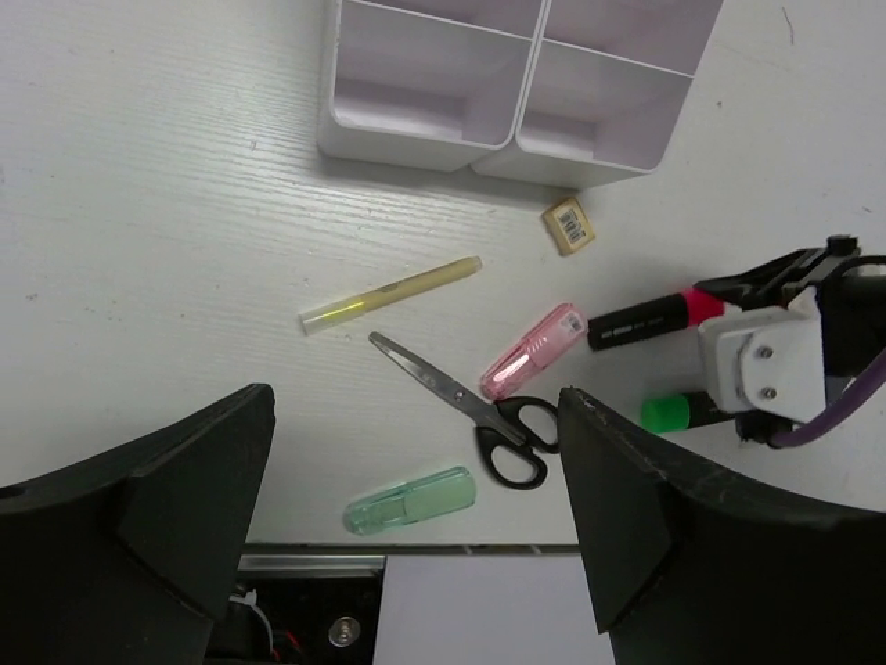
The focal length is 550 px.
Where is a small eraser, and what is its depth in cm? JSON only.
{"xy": [569, 225], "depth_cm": 36.3}
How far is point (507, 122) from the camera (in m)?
0.28
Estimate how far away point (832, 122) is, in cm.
43.9
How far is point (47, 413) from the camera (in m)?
0.29
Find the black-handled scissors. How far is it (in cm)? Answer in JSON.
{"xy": [464, 409], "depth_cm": 36.3}
